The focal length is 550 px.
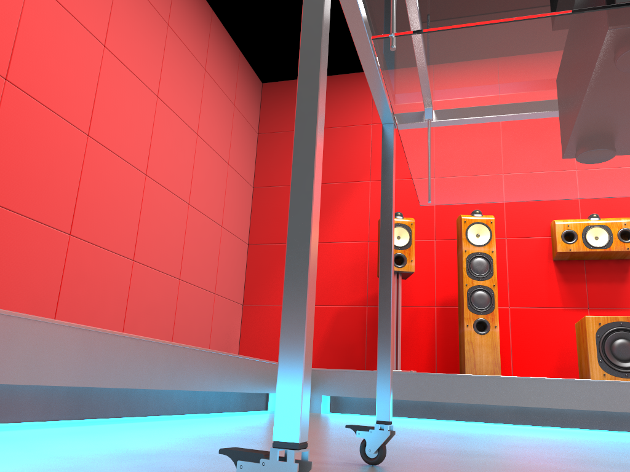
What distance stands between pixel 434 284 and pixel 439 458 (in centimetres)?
290

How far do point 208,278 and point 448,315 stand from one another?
5.63 ft

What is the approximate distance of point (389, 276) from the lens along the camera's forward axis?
102cm

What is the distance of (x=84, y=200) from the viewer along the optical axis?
8.51ft

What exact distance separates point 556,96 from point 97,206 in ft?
8.01

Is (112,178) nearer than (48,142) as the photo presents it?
No

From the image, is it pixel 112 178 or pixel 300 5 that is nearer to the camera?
pixel 112 178

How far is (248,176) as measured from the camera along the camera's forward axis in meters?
4.53

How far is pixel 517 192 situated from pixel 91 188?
2.22m

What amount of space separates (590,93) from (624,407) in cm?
265

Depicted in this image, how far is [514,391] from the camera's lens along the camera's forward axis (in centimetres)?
291

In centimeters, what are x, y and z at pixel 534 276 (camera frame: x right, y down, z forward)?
(153, 28, 379)

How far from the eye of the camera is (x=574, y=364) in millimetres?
3574

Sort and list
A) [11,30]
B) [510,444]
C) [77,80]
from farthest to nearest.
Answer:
[77,80], [11,30], [510,444]

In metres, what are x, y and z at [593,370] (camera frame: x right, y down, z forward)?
(1.53, 0.74, 2.99)

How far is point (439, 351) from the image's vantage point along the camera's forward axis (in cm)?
383

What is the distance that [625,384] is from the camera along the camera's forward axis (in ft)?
9.11

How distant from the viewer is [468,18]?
84 cm

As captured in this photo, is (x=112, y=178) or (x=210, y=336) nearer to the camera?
(x=112, y=178)

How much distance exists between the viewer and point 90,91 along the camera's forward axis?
2.65 metres

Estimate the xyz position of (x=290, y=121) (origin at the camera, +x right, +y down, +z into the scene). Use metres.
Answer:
(-0.21, -0.98, 4.69)

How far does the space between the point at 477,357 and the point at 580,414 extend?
0.60m

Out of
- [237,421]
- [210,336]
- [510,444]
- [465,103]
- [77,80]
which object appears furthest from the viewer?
[210,336]
